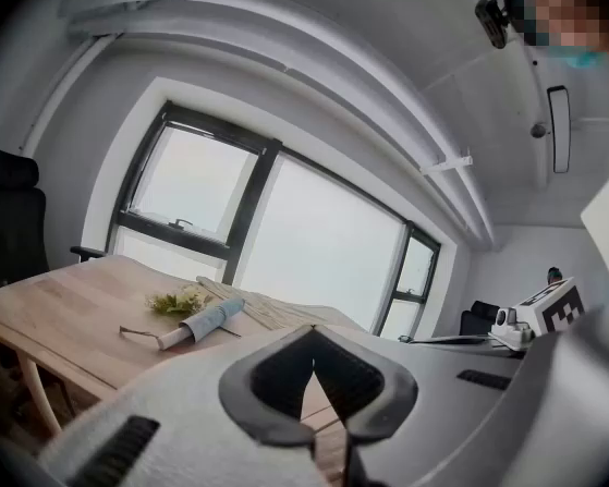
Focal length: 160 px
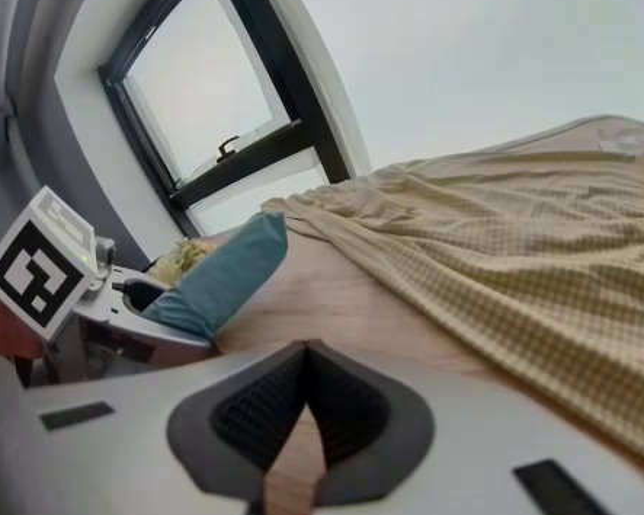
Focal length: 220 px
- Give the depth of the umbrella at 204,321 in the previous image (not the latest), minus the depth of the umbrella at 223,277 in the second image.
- 7.9 inches.
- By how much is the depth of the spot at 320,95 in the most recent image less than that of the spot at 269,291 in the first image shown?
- 27.7 inches.
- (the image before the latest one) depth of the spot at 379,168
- 46.5 inches.
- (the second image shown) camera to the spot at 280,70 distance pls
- 20.8 inches.
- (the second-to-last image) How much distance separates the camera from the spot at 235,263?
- 42.5 inches.
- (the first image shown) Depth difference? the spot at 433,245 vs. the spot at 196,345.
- 67.3 inches.
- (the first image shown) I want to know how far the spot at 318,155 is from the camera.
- 46.1 inches.
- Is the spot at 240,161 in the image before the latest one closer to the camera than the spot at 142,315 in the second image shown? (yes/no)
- No.
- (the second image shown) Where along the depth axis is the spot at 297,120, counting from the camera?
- 25.2 inches.
